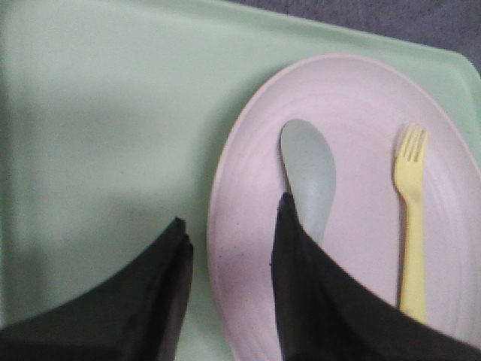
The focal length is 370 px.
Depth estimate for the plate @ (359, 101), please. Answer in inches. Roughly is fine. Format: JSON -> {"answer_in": 10}
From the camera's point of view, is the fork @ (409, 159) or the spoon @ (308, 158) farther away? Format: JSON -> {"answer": "fork"}
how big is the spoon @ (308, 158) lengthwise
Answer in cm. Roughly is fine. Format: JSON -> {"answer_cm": 6}
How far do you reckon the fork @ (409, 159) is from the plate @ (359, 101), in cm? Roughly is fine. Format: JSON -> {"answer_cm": 6}
